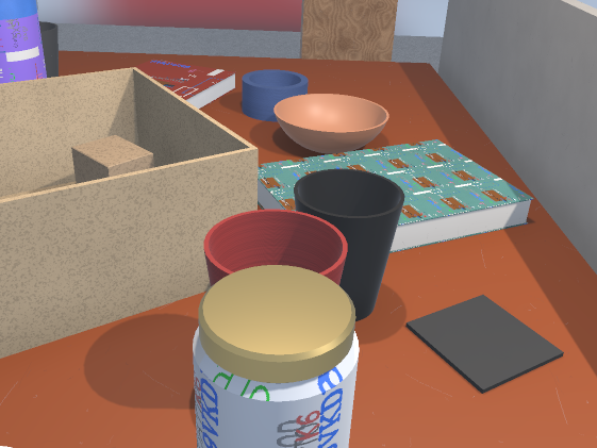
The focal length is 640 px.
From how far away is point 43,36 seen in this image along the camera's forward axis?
900mm

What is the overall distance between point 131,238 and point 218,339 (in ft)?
0.775

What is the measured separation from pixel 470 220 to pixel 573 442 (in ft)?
0.861

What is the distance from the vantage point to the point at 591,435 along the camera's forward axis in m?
0.421

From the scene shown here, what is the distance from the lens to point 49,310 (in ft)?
1.526

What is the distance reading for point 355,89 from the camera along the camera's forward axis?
105.4 cm

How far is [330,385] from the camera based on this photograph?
270 mm

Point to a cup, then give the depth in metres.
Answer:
(357, 230), 0.458 metres

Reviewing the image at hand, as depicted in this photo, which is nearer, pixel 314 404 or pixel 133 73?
pixel 314 404

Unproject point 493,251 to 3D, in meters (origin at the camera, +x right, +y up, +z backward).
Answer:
(0.187, -0.027, -0.619)

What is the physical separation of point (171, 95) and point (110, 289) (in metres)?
0.218

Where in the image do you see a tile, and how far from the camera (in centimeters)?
(483,342), 49.3 centimeters

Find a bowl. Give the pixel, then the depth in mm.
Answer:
[330, 118], 880 mm

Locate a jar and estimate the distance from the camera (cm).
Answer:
[275, 374], 25.8 cm

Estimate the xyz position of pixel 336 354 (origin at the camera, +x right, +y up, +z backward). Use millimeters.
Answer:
(16, -54, -268)

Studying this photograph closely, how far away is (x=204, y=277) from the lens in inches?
21.04

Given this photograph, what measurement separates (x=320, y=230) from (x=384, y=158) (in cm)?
32.3

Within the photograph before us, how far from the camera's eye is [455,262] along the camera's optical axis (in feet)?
1.966

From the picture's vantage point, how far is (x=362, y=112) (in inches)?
34.14
